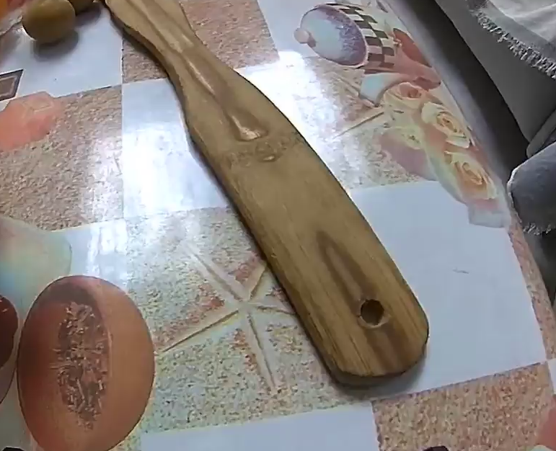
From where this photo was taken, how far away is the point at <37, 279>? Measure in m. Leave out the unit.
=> 0.121
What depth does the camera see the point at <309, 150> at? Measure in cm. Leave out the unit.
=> 13.9
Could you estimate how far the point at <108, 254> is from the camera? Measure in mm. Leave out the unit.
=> 128
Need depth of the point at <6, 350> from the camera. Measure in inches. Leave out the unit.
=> 4.3
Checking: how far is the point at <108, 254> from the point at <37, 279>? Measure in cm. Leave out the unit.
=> 2.4
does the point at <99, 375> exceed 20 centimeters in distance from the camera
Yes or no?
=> no
